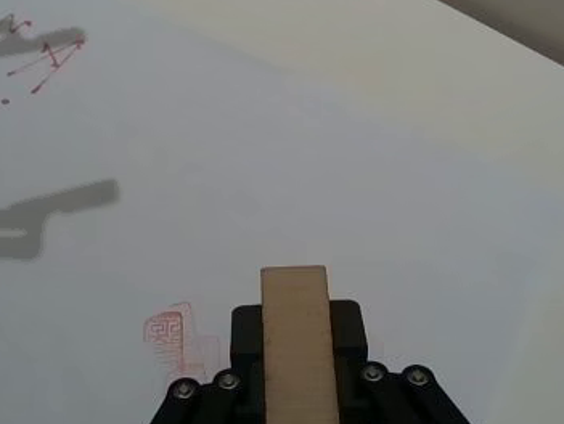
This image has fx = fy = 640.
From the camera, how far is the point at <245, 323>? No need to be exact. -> about 16cm
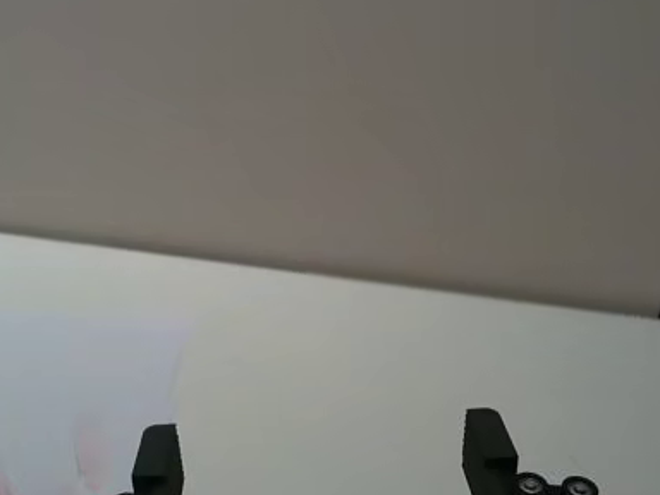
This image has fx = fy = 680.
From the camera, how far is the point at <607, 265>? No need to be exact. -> about 44cm
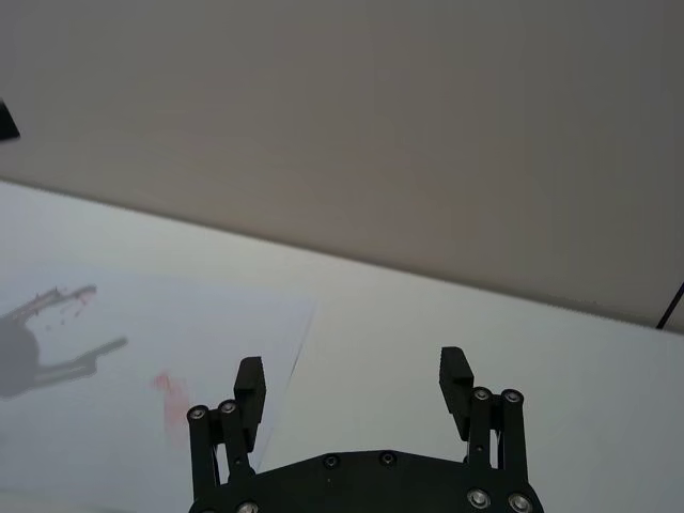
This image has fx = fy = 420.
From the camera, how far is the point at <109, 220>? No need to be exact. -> about 47cm
